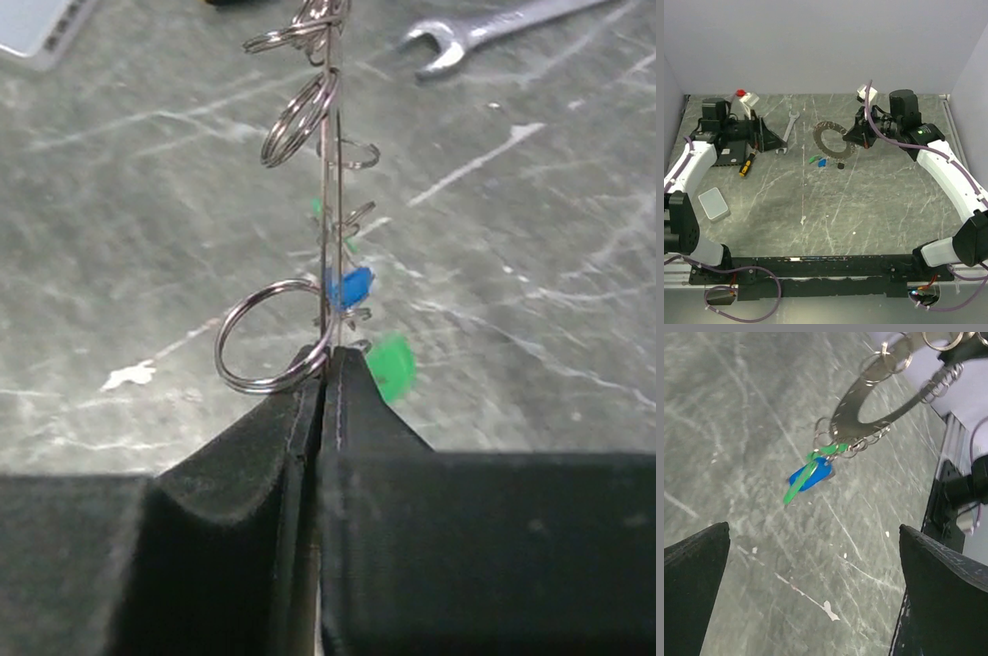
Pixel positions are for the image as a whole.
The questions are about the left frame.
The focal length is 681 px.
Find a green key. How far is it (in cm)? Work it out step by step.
Position in the image: (392, 367)
Opposite edges: (383, 340), (405, 392)
Span in the image = √((405 − 383)² + (392 − 340)²) = 56 px
Actual span ≈ 3.3 cm
Distance = focal length × actual span ÷ span in the image = 681 × 3.3 ÷ 56 = 40.1 cm
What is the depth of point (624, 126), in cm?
42.0
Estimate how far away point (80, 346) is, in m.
0.450
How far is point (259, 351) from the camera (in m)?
0.425
